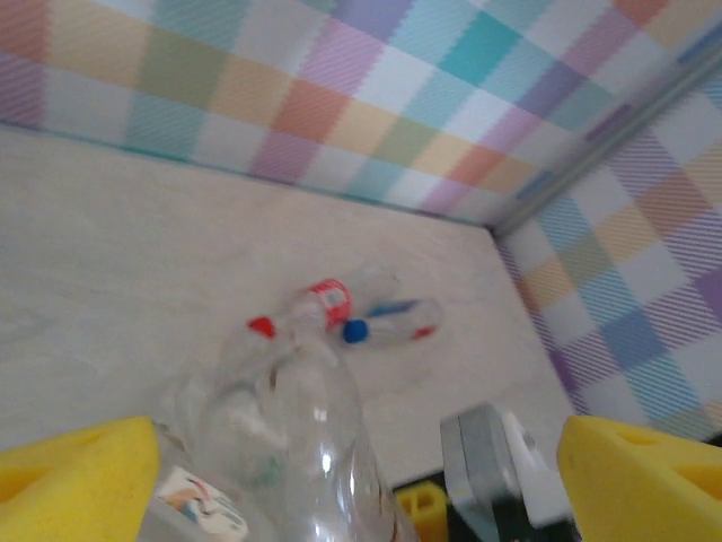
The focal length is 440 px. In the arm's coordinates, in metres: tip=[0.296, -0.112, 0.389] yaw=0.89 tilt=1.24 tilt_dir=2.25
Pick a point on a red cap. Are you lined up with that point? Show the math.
Red cap: at (262, 326)
Spot straight below the gripper: below the image
Gap right in the image ≈ 0.076 m
Gap up in the image ≈ 0.242 m
Image right, in the arm's axes = (cos(yaw), sin(yaw)) = (cos(0.89), sin(0.89)) = (0.629, 0.777)
Image up, in the arm's axes = (-sin(yaw), cos(yaw)) = (-0.777, 0.629)
Move = gap right × image right + gap up × image up = 0.076 × (0.629, 0.777) + 0.242 × (-0.777, 0.629) = (-0.140, 0.211) m
New position = tip + move = (0.296, -0.112) + (-0.140, 0.211) = (0.156, 0.099) m
Distance to move = √((-0.140)² + 0.211²) = 0.253 m
Lined up (within 0.02 m)? 0.253 ≥ 0.02, so no
